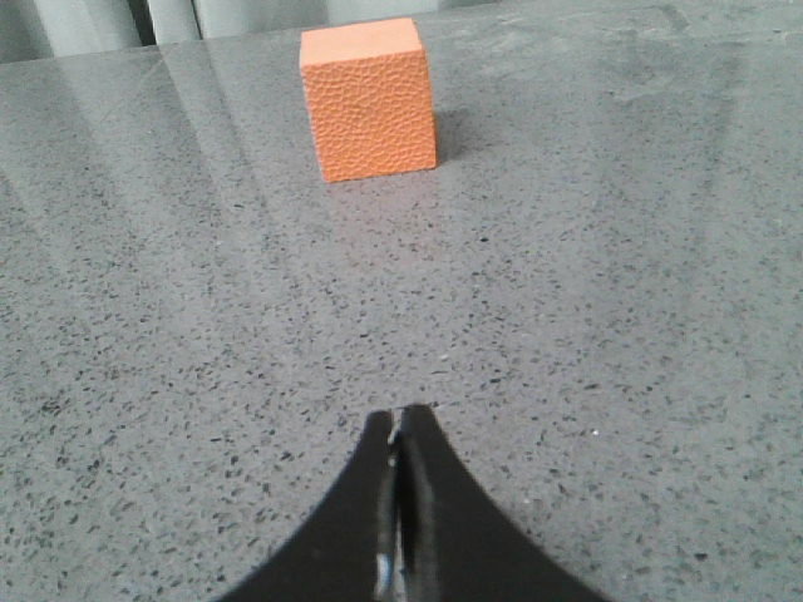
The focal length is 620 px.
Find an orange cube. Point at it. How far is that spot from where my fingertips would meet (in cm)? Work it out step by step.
Where the fingertips would meet: at (413, 455), depth ≈ 11.7 cm
Orange cube: at (366, 95), depth ≈ 29.3 cm
Ahead = object depth − fingertip depth = 29.3 − 11.7 = 17.6 cm
Right of the fingertips ≈ -1.7 cm
Down from the fingertips ≈ -12.2 cm
Straight-line distance = √(ahead² + right² + down²) = √(17.6² + (-1.7)² + (-12.2)²) = 21.5 cm
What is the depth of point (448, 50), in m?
0.486
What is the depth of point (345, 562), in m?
0.067
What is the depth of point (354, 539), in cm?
7.2
